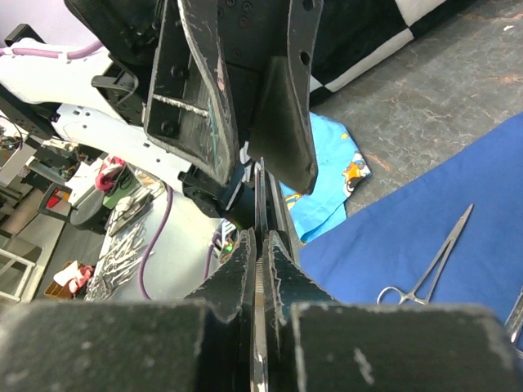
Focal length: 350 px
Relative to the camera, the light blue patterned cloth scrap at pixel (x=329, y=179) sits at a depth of 50.9 centimeters.
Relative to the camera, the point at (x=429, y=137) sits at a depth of 43.8 centimeters.
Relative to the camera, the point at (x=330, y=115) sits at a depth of 60.3 centimeters.
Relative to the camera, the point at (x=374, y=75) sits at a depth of 58.3 centimeters.
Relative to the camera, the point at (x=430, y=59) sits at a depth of 51.5 centimeters.
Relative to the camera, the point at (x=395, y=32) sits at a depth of 51.6 centimeters.
